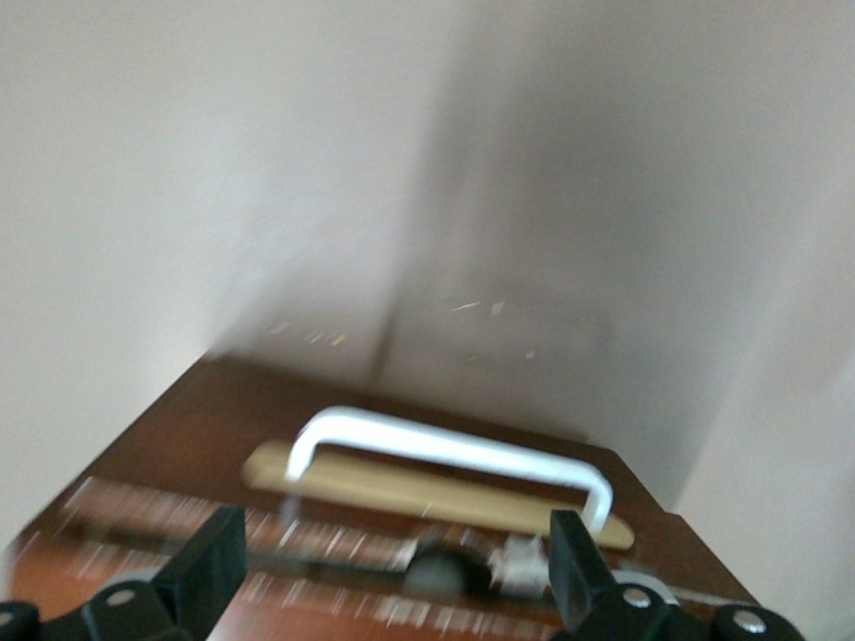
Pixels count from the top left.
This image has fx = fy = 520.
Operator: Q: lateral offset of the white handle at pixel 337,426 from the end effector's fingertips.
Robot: 4 centimetres left
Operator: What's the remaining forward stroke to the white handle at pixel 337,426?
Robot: 11 centimetres
